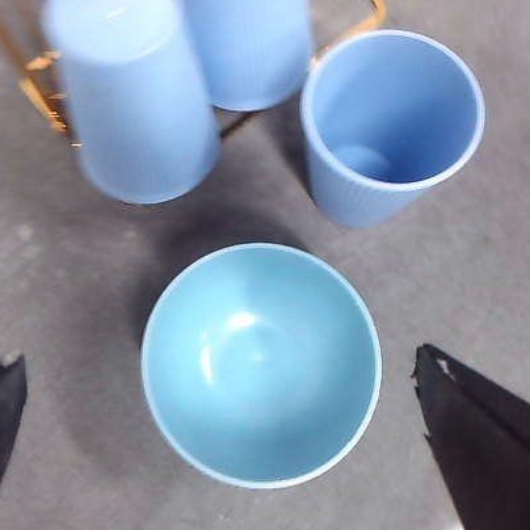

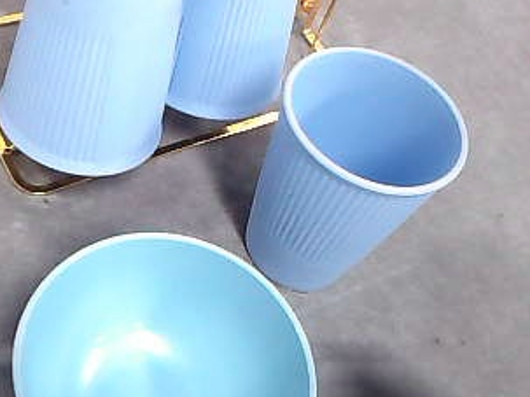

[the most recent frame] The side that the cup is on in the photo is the right.
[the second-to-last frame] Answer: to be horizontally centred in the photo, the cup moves right.
